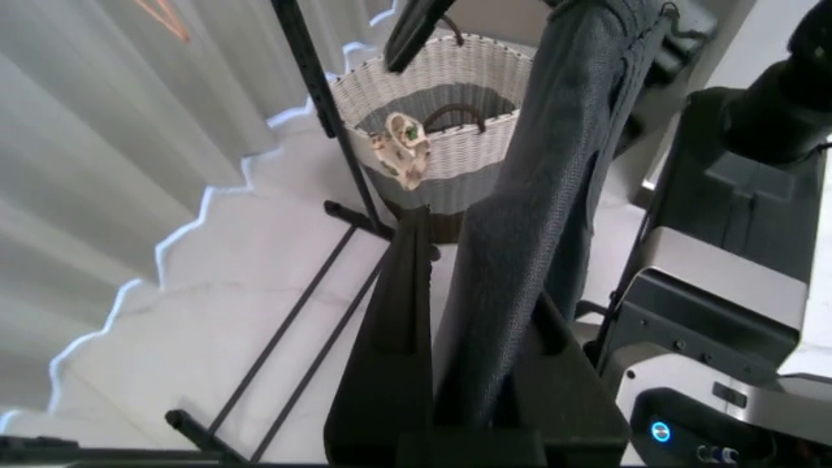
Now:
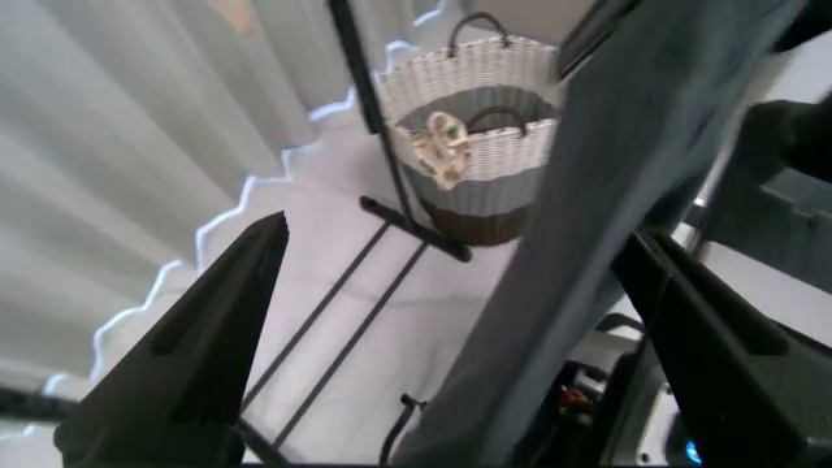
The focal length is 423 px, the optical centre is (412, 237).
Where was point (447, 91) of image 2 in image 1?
[405, 91]
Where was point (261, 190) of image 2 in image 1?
[221, 201]
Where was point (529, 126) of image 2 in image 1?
[487, 122]
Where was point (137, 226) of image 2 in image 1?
[89, 247]
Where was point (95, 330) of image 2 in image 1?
[51, 360]
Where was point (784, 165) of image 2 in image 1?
[725, 149]
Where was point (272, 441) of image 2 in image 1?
[248, 458]
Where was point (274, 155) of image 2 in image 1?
[233, 164]
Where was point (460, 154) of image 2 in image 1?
[421, 153]
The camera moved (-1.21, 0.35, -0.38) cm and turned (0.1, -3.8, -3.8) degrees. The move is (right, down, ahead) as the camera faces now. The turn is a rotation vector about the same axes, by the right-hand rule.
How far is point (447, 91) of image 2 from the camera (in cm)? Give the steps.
Same point in image 1: (405, 91)
Lens distortion: small
Without the rotation = (405, 91) rotated by (-0.1, 3.8, 3.8) degrees = (443, 92)
Shift in x = 443 - 447 = -4 px, too small to triangulate
Estimated depth: about 110.1 cm
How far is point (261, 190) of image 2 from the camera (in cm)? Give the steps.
Same point in image 1: (221, 201)
Lens distortion: small
Without the rotation = (221, 201) rotated by (-0.1, 3.8, 3.8) degrees = (257, 191)
Shift in x = 257 - 261 = -4 px, too small to triangulate
Estimated depth: about 143.9 cm
